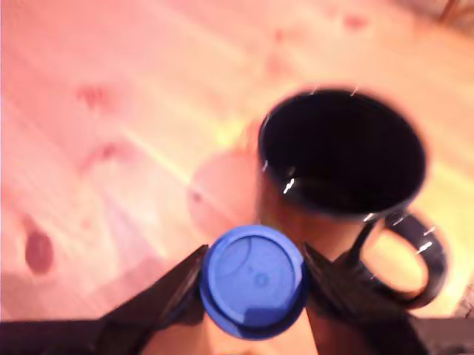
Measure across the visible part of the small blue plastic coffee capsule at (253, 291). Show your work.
Real size ≈ 3.5 cm
Endpoints: (253, 225), (253, 339)
Apparent size = 339 - 225 = 114 px
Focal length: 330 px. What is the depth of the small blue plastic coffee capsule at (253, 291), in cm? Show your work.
Distance from the camera = focal length × real size / apparent size = 330 × 3.5 / 114 = 10.1 cm
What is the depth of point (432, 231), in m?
0.154
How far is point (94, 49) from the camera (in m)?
0.348
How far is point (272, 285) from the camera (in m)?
0.106
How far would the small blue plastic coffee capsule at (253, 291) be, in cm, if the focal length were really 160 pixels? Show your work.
Distance from the camera = focal length × real size / apparent size = 160 × 3.5 / 114 = 4.9 cm
